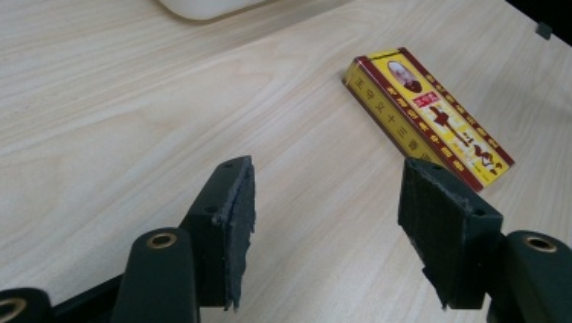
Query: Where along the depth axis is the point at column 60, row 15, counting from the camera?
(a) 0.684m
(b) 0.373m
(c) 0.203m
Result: c
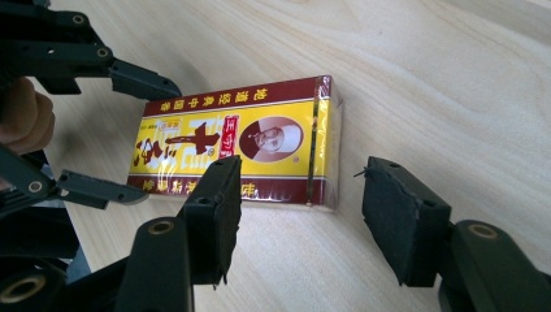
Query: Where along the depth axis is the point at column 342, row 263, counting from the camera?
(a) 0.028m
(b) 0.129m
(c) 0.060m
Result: b
